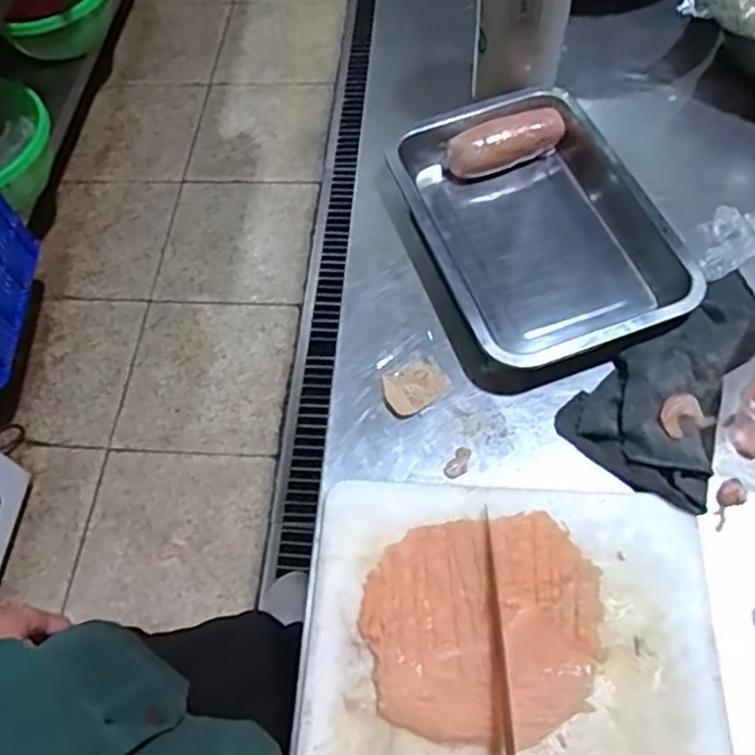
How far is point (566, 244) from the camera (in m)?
0.652
